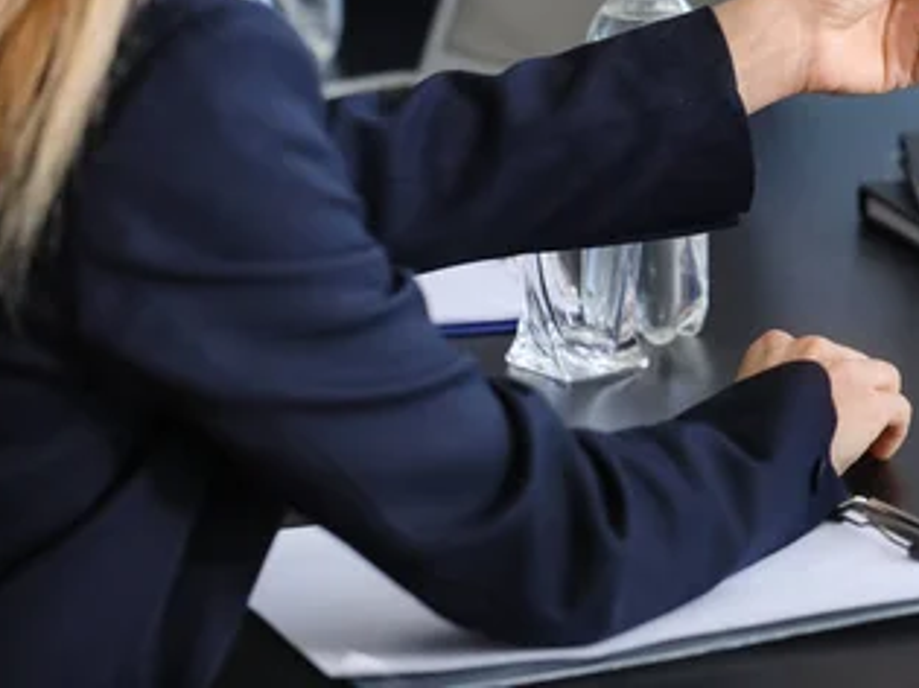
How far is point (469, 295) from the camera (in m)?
2.50
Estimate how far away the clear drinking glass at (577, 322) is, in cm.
239.0
